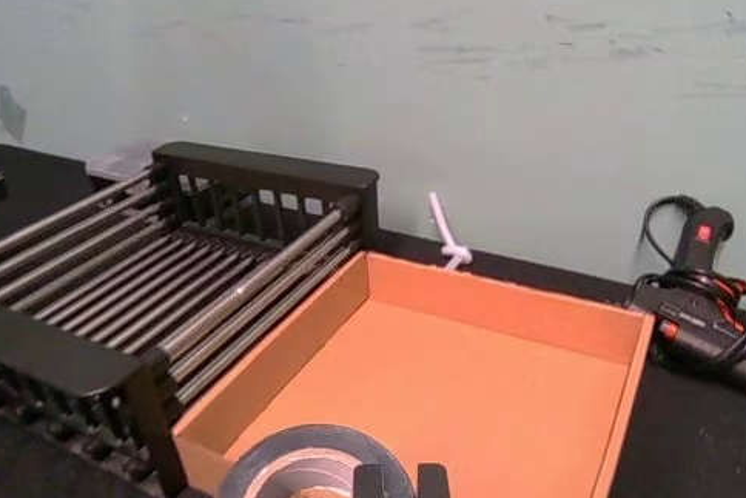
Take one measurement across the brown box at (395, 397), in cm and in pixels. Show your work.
Real span ≈ 20.0 cm
Endpoints: (247, 355), (616, 460)
Span in pixels = √((616 - 247)² + (460 - 355)²) = 384 px
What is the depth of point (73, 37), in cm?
65.8
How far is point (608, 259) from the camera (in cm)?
46.9
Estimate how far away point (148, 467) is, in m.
0.30
